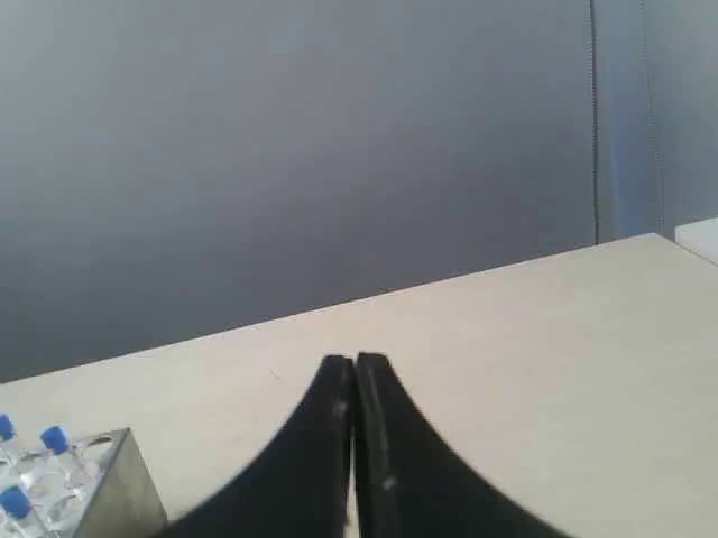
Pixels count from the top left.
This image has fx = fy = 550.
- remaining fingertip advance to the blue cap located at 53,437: 19 centimeters
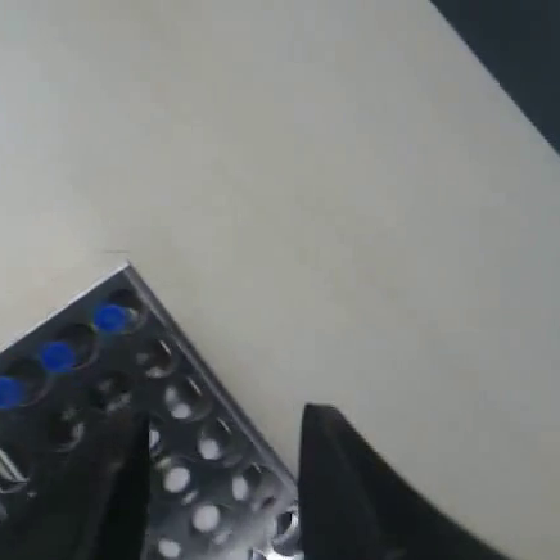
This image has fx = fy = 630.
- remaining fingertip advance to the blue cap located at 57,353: 12 centimeters
